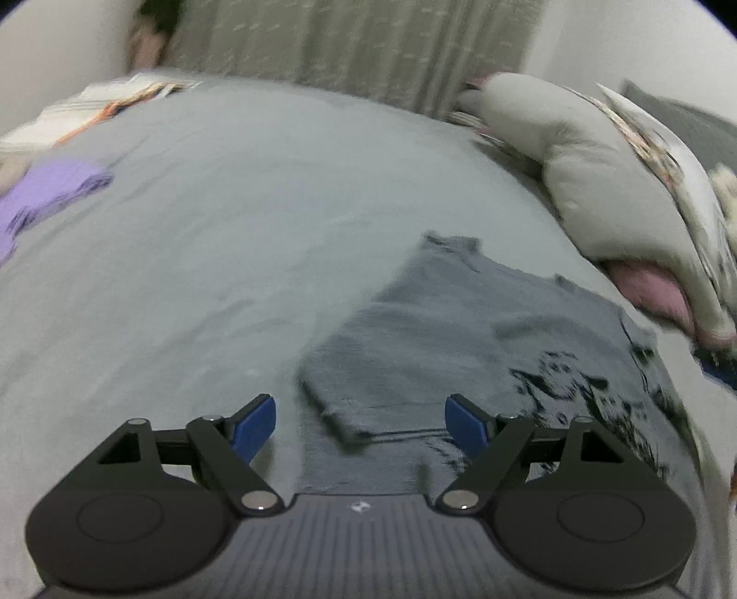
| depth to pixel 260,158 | 44.6 centimetres |
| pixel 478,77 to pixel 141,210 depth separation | 144.2 centimetres |
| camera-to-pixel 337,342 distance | 21.9 centimetres |
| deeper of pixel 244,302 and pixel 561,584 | Pixel 244,302 |
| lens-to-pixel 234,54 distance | 156.4 centimetres |
